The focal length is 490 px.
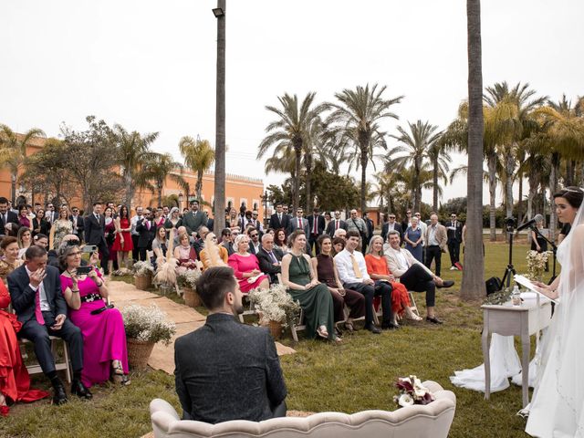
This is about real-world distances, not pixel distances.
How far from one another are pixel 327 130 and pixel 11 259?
2279cm

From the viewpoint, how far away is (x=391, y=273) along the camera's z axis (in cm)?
850

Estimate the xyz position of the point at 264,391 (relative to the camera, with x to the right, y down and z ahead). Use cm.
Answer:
(-15, 91, 260)

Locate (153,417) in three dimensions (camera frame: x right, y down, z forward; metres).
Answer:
(-0.61, 0.88, 2.17)

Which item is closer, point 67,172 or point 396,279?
point 396,279

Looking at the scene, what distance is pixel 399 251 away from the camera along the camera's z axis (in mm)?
8711

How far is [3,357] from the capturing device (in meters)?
4.52

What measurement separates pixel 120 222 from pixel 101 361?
8341 millimetres

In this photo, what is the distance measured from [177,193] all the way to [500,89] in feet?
107

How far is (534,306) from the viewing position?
4824 millimetres

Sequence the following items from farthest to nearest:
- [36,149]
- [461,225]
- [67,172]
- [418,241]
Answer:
[36,149] → [67,172] → [461,225] → [418,241]

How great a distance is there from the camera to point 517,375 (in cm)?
520

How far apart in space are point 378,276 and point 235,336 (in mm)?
5847

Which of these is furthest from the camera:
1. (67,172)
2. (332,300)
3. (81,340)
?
(67,172)

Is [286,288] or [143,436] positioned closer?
[143,436]

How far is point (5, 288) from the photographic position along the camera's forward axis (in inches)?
195

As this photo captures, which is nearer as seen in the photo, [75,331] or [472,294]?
[75,331]

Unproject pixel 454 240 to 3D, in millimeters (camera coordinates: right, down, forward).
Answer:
(5014, 660, 15047)

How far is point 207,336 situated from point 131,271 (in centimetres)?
1067

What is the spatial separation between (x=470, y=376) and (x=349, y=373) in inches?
51.4

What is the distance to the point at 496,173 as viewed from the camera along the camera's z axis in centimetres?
3712

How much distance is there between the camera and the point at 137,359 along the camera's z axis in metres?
5.54

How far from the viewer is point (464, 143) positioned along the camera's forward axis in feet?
90.6
